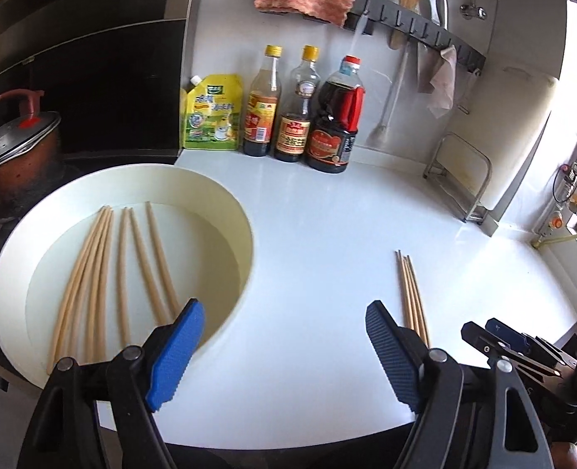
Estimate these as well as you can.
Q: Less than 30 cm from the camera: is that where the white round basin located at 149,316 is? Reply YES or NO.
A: YES
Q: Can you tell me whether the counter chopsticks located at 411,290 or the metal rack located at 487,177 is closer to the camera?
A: Looking at the counter chopsticks located at 411,290 and the metal rack located at 487,177, the camera sits closer to the counter chopsticks.
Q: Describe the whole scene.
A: A white kitchen counter has a large pale basin on the left with several wooden sticks in it, and a few more sticks lie on the counter to the right. Bottles and a yellow pouch stand along the back, near a metal rack and a wall rail with things hanging from it. Dark robot grippers reach in from the bottom of the view.
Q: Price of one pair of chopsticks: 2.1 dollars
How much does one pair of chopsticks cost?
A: One pair of chopsticks costs 2.1 dollars.
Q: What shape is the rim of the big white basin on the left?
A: The rim of the basin is round.
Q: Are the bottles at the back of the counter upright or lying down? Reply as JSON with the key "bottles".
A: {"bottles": "upright"}
